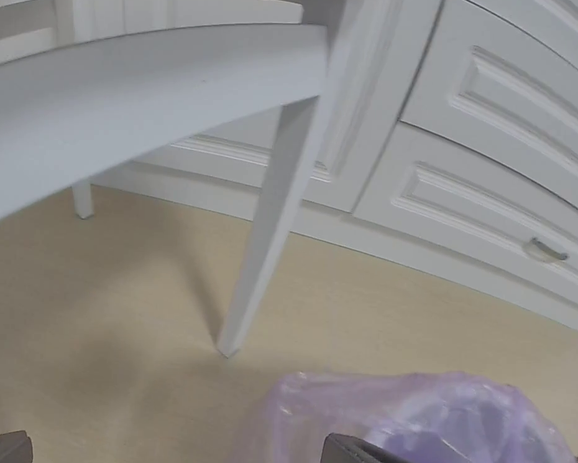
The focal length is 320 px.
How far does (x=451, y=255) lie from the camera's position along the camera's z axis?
0.638 meters

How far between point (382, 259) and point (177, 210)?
1.364ft

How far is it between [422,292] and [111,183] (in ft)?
2.132

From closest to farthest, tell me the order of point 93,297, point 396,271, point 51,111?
point 51,111, point 93,297, point 396,271

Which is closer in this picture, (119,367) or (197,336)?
(119,367)

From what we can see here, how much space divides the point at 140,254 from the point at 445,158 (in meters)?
0.508

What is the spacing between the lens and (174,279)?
0.480 m

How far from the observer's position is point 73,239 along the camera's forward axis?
0.474 m

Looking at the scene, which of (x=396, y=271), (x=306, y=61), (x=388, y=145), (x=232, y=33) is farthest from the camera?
(x=396, y=271)

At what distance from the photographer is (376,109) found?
468mm

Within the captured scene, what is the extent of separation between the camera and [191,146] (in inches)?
20.53

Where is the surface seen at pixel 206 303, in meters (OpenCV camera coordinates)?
(-0.121, 0.108, 0.465)

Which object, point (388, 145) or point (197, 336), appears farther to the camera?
point (388, 145)

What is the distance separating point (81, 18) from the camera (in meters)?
0.371

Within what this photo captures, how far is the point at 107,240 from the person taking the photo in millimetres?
494

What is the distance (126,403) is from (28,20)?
1.611 ft

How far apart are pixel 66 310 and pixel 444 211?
634 millimetres

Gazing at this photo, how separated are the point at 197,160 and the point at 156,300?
0.248m

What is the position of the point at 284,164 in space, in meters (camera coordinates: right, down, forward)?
(-0.002, -0.047, 0.232)

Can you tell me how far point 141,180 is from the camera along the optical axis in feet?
1.899

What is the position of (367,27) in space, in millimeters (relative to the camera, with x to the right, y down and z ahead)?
(113, -256, 396)

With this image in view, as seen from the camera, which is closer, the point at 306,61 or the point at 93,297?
the point at 306,61

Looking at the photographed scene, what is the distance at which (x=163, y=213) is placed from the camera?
58.2 centimetres
